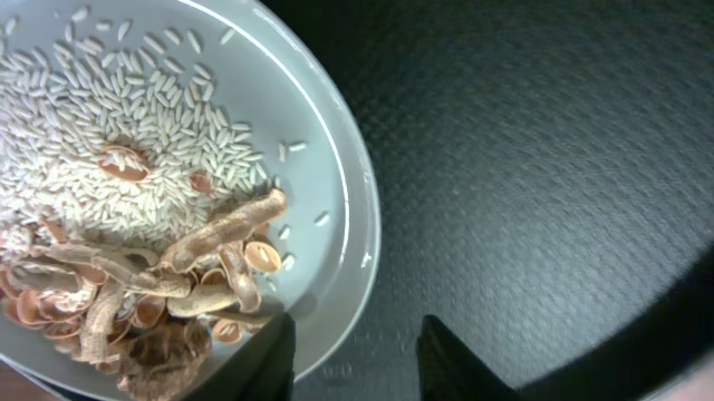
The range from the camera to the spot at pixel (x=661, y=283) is 16.0 cm.
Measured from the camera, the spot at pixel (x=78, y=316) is 16.4 cm away.
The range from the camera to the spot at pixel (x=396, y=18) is 12.5 cm.
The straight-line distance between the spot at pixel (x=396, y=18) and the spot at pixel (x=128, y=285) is 15.4 cm.
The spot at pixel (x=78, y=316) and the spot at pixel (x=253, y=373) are 15.1 cm apart.
